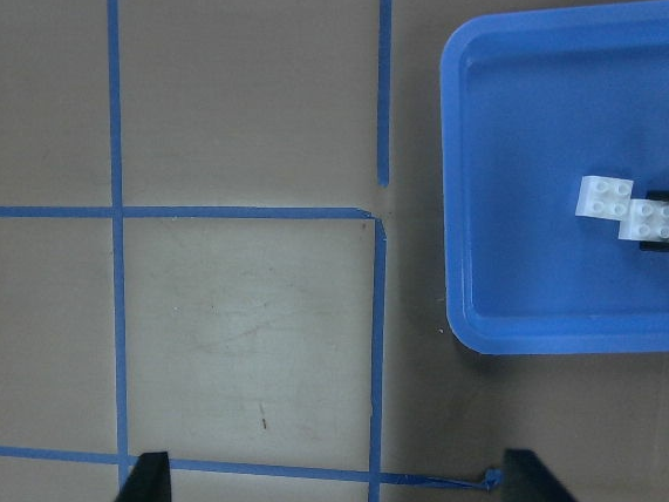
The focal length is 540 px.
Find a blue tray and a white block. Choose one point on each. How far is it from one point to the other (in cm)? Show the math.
Blue tray: pixel (555, 95), depth ≈ 44.2 cm
White block: pixel (605, 195), depth ≈ 42.7 cm
Gap across the image ≈ 8.9 cm
Depth gap = 44.2 - 42.7 = 1.5 cm
Distance = √(gap across the image² + depth gap²) = √(8.9² + 1.5²) = 9.0 cm
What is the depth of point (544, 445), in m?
0.473
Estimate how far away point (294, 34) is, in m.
0.466
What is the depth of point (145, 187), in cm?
49.6
